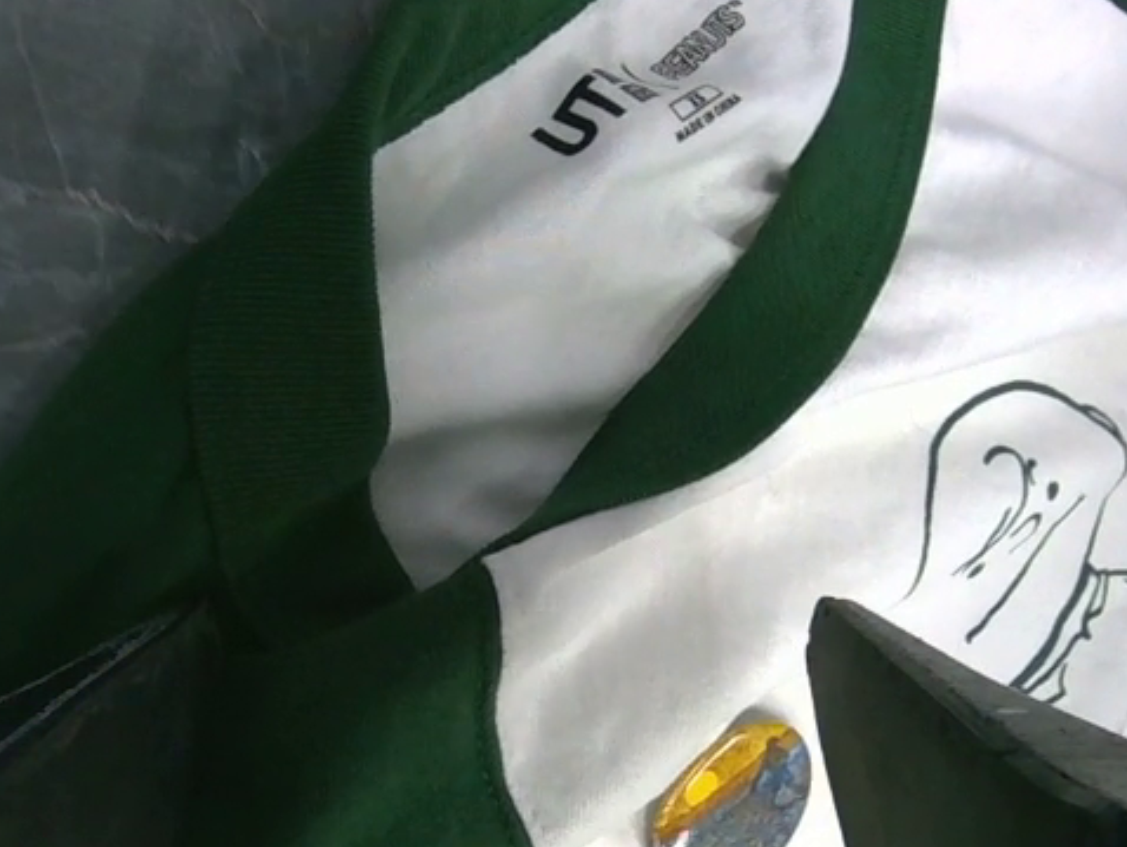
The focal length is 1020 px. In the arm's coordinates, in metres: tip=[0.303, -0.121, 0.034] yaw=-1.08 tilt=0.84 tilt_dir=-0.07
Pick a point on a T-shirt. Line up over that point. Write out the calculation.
T-shirt: at (805, 267)
Going straight down, the gripper lands at: (495, 619)
Gap right in the picture ≈ 0.068 m
Gap up in the picture ≈ 0.052 m
Picture right, in the arm's axes = (cos(yaw), sin(yaw)) = (cos(-1.08), sin(-1.08)) = (0.471, -0.882)
Picture up, in the arm's axes = (-sin(yaw), cos(yaw)) = (0.882, 0.471)
Move = gap right · picture right + gap up · picture up = 0.068 · (0.471, -0.882) + 0.052 · (0.882, 0.471) = (0.078, -0.035) m
Target = tip + move = (0.303, -0.121) + (0.078, -0.035) = (0.381, -0.156) m
Distance to move = √(0.078² + (-0.035)²) = 0.085 m
Lined up before moving (within 0.02 m)? 0.085 ≥ 0.02, so no
